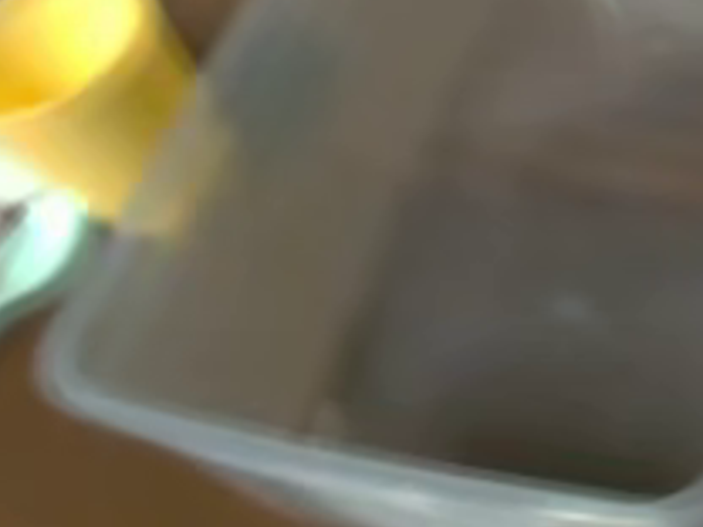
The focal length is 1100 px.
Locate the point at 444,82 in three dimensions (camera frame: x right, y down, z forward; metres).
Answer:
(0.038, -0.072, 0.443)

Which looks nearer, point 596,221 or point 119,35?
point 596,221

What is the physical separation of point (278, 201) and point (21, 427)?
0.471ft

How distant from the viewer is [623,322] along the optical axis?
0.350 metres

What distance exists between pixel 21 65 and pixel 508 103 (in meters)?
0.185

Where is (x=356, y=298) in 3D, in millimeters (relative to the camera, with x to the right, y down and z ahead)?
(4, 13, 410)

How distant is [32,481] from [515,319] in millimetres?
185

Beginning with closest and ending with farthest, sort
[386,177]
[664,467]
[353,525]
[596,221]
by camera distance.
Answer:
[664,467] → [353,525] → [596,221] → [386,177]

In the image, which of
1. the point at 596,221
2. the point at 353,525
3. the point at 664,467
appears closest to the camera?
the point at 664,467

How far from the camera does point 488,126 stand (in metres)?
0.429

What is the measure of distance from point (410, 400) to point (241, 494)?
6.4 centimetres

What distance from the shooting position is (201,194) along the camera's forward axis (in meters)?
0.355

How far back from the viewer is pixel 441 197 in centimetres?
41.9

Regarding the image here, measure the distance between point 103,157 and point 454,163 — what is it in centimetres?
12.9

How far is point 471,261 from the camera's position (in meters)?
0.394

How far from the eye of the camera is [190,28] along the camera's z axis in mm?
555

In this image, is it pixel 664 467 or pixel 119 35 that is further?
pixel 119 35

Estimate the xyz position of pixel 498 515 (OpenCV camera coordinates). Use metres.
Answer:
(0.035, 0.060, 0.261)

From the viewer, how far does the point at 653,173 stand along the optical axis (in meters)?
0.379

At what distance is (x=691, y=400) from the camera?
32.4 cm

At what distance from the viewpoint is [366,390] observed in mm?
384

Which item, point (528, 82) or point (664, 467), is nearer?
point (664, 467)
